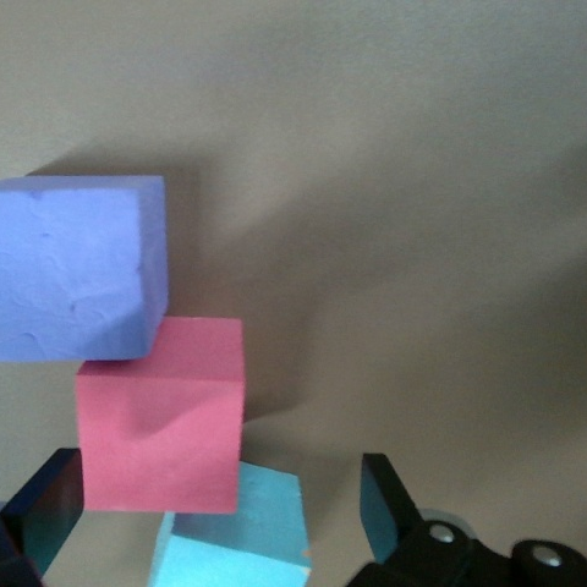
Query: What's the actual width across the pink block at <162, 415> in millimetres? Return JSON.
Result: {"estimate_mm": 60}
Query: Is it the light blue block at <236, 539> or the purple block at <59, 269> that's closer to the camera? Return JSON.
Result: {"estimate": "purple block"}
